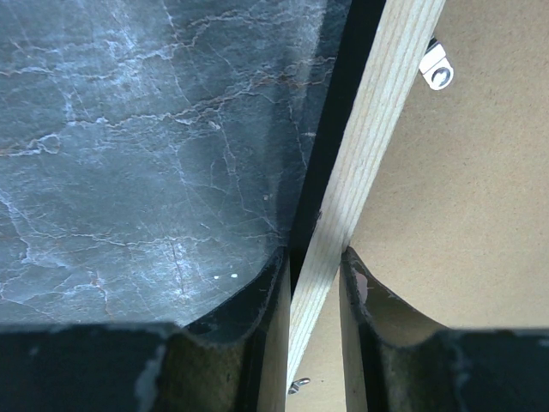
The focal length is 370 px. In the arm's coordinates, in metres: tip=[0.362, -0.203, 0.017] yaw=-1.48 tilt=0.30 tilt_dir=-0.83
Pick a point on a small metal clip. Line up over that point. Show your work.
Small metal clip: at (434, 68)
Going straight down, the gripper lands at: (316, 253)
Error right in the image ≈ 0.036 m
Error up in the image ≈ 0.071 m
Image right, in the arm's axes = (cos(yaw), sin(yaw)) = (cos(-1.48), sin(-1.48)) = (0.091, -0.996)
Image up, in the arm's axes = (-sin(yaw), cos(yaw)) = (0.996, 0.091)
Move = error right · image right + error up · image up = 0.036 · (0.091, -0.996) + 0.071 · (0.996, 0.091) = (0.074, -0.029) m
Goal = tip + move = (0.362, -0.203) + (0.074, -0.029) = (0.436, -0.232) m
Length of the move = √(0.074² + (-0.029)²) = 0.079 m
Lined up already (within 0.02 m)? 0.079 ≥ 0.02, so no
